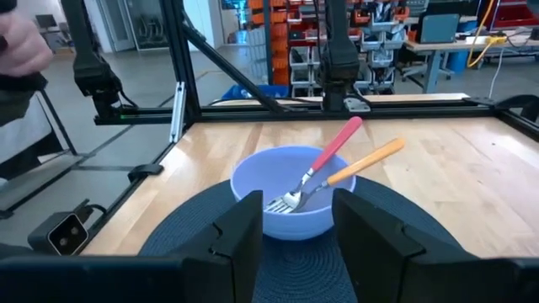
* **the fork seen at [290, 198] fingertip range:** 25.3 centimetres.
